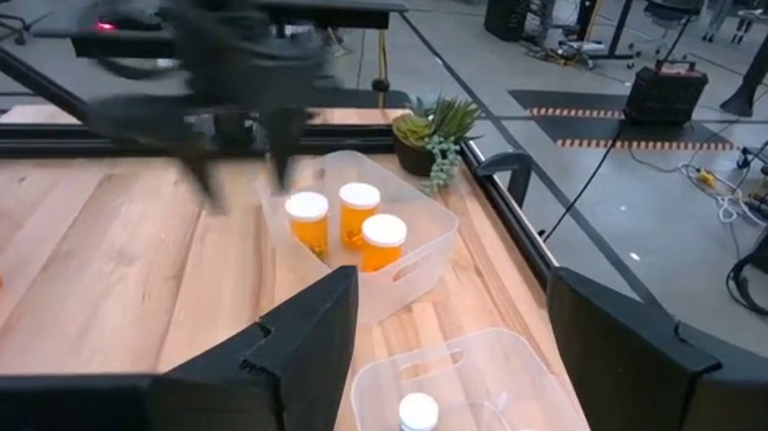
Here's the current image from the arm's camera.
- Estimate the sideways and vertical offset of the round white cap located at (418, 406) from the gripper's line of sight.
- left by 10 millimeters and down by 177 millimeters
- gripper has to go right for the orange medicine bottle located at (359, 194)?
- nope
- What forward distance along the gripper's axis separates the fingertips from the orange medicine bottle located at (359, 194)?
- about 371 millimeters
- Tell me how much farther the gripper must advance to line up with the round white cap located at (418, 406).
- about 136 millimeters
